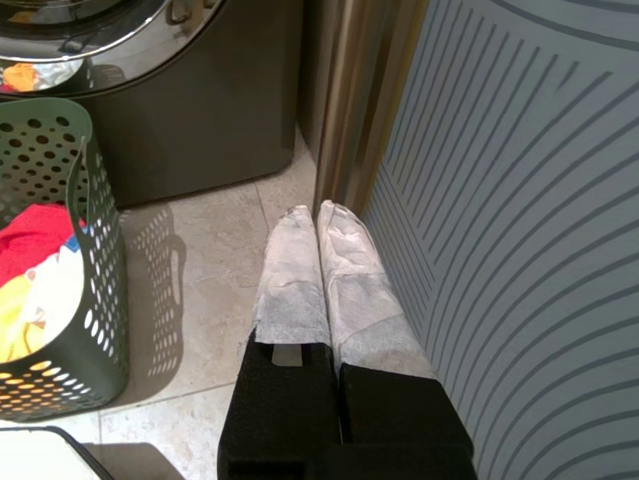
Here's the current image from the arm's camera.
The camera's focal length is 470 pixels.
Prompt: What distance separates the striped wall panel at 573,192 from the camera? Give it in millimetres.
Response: The depth is 222 millimetres.

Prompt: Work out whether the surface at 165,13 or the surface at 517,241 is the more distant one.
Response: My answer is the surface at 165,13.

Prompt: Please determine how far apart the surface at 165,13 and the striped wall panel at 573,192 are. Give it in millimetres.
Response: approx 538 millimetres

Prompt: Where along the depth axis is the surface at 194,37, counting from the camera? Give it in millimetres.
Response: It's about 621 millimetres away.

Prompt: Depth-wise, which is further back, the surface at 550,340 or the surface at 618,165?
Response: Farther: the surface at 550,340

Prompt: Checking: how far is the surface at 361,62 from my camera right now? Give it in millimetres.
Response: I'd say 251 millimetres.

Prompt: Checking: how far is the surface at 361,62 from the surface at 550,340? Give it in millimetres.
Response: 176 millimetres or so.

